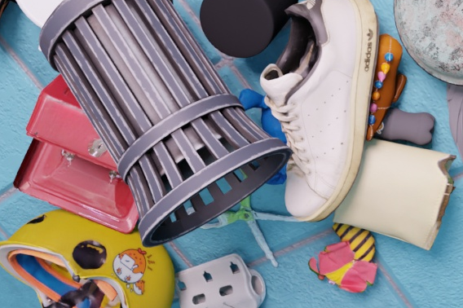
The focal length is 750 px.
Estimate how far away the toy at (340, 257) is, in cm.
92.6
